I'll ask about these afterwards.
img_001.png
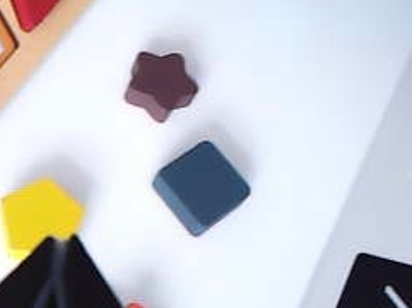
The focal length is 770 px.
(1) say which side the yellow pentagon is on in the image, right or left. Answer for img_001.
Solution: left
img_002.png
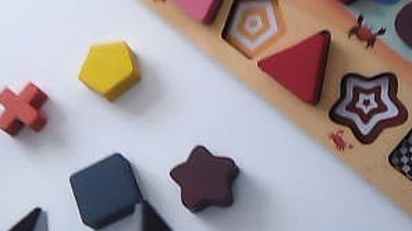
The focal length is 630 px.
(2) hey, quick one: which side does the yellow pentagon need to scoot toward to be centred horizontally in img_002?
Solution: right
